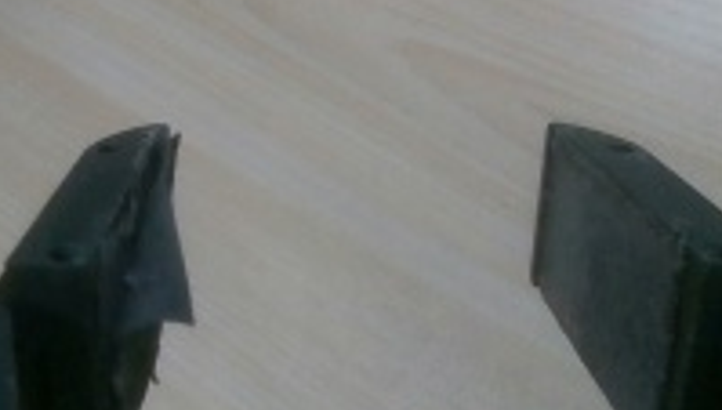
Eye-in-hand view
Which has the lower depth value, the spot at <564, 237> or the spot at <5, 88>?
(A) the spot at <564, 237>
(B) the spot at <5, 88>
A
Tell me how far into the scene the spot at <437, 168> sits, measured from the camera.
(A) 21.5 cm
(B) 12.2 cm
A
The spot at <524, 219> closer than 10 cm to the lens?
(A) No
(B) Yes
A
distance camera the spot at <462, 284>
(A) 10.2 cm
(B) 19.6 cm
B
Tell me how far it is between the spot at <5, 88> and the spot at <462, 284>.
(A) 15.7 cm
(B) 21.9 cm
A
